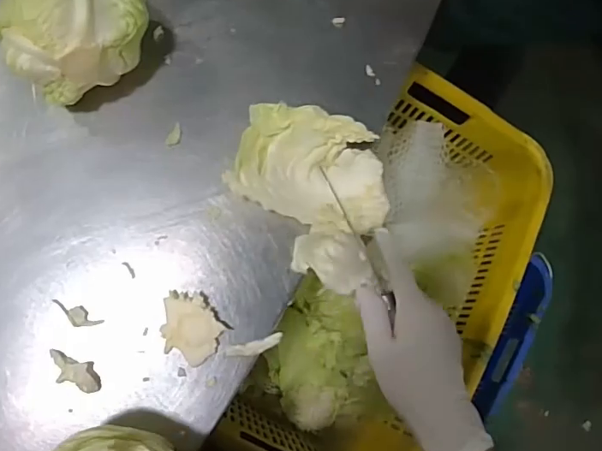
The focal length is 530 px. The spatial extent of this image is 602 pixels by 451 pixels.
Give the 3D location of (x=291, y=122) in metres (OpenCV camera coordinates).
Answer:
(-0.006, -0.089, 0.452)

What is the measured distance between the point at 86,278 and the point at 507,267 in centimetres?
62.1

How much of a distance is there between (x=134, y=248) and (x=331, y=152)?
192 millimetres

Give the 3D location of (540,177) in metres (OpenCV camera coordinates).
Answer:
(0.405, -0.085, 0.817)

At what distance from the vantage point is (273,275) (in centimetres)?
45.3

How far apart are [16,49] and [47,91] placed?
4.9 centimetres

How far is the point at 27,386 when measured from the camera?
0.410 m

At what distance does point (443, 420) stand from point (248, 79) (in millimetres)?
341

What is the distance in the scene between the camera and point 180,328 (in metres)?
0.425

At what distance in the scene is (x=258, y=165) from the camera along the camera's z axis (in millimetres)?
448

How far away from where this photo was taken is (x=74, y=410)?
412mm

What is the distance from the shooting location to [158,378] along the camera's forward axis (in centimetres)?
42.5

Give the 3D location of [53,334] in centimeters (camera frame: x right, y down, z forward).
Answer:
(-21.6, 9.6, 42.0)

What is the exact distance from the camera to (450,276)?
0.853 meters

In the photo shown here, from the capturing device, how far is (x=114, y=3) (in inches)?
15.27

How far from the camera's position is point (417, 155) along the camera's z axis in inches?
34.43
